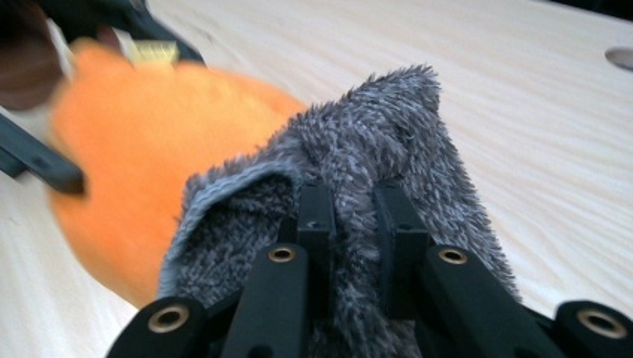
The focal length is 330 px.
Ranking the point at (542, 41) and the point at (172, 278) by distance from the camera, which comes out farther?

The point at (542, 41)

Ranking the point at (279, 254) and the point at (60, 158) by distance from the camera, which comes out farther?

The point at (60, 158)

Ranking the point at (427, 163) and the point at (321, 67) by distance from the camera, which comes out farther?

The point at (321, 67)

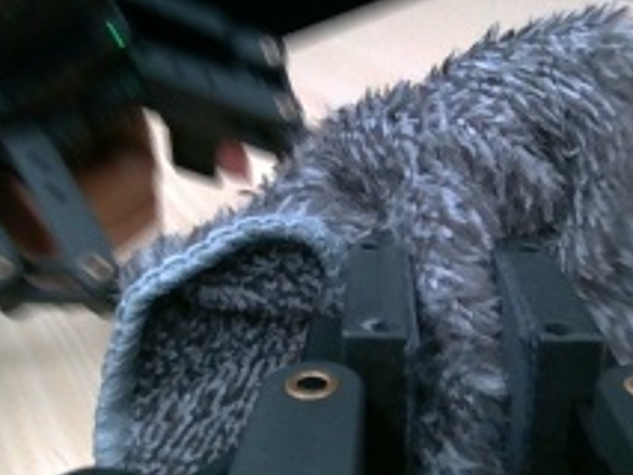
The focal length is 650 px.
Ranking the point at (66, 322) and the point at (474, 123) by distance from the camera, which comes out farther?

The point at (66, 322)

Ranking the point at (218, 99) and the point at (310, 387) by distance from the camera, which comes out farther?

The point at (218, 99)

Ranking the point at (435, 345) and the point at (96, 37) by distance from the camera, which comes out farther?

The point at (96, 37)

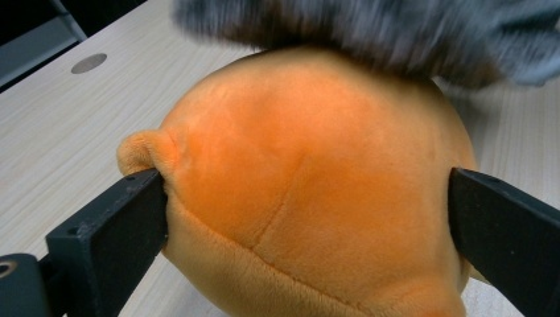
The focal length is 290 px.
Ranking the point at (342, 83) and the point at (42, 64) by distance from the camera, which comes out farther?

The point at (42, 64)

Ranking the point at (535, 111) and the point at (499, 262) by distance from the camera, which comes out farther?

The point at (535, 111)

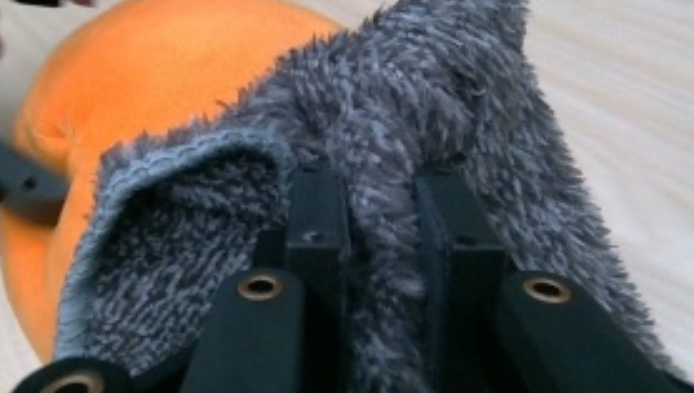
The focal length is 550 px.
Ranking the point at (154, 68) and the point at (149, 296) by distance from the camera, which comes out farther?

The point at (154, 68)

